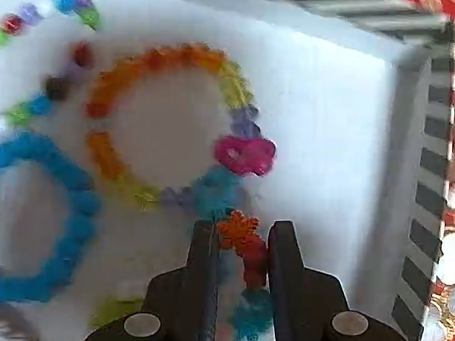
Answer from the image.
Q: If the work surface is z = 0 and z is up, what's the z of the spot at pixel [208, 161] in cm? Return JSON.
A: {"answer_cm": 0.0}
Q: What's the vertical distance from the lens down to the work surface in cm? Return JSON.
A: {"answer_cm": 15.7}
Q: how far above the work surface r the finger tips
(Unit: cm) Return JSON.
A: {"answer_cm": 2.5}
